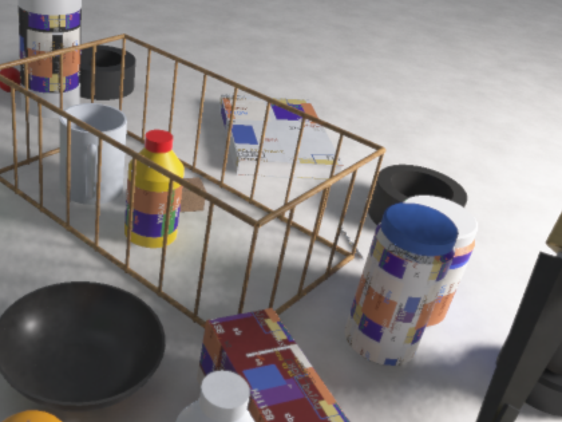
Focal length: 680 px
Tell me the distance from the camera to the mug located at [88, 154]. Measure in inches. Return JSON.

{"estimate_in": 28.9}

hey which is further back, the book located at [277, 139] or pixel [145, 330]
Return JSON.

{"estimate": "book located at [277, 139]"}

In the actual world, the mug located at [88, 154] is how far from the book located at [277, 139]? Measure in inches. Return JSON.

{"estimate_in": 12.5}

